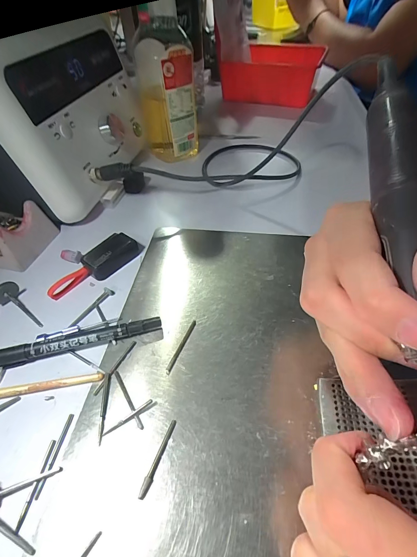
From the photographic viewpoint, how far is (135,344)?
217 millimetres

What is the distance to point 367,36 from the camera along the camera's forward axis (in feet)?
1.964

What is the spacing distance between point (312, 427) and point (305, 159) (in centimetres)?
34.0

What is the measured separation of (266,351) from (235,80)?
55.1cm

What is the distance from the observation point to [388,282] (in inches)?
4.36

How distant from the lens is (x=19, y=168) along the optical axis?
0.854ft

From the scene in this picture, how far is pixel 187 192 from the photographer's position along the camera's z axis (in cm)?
35.3

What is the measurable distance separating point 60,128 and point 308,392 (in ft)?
1.008

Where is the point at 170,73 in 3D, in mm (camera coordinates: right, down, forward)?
(-43, -232, 329)

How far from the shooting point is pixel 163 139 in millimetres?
392

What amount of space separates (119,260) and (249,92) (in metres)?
0.514

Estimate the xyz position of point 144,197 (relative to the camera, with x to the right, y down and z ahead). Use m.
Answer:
(-0.078, -0.098, 0.350)

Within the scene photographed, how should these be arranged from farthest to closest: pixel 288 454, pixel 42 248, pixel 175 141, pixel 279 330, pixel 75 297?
pixel 175 141, pixel 42 248, pixel 75 297, pixel 279 330, pixel 288 454

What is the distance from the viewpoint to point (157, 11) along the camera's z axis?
1.104 feet

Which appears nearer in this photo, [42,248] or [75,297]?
[75,297]

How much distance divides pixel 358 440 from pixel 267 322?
11.2 cm

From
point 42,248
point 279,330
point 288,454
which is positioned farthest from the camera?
point 42,248

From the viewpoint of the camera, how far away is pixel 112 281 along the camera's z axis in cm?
26.0

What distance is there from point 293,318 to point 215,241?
113 mm

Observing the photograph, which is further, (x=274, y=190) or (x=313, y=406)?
(x=274, y=190)

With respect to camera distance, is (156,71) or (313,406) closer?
(313,406)

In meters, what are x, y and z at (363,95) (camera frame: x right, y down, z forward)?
(0.400, -0.473, 0.751)

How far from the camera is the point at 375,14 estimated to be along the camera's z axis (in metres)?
0.664
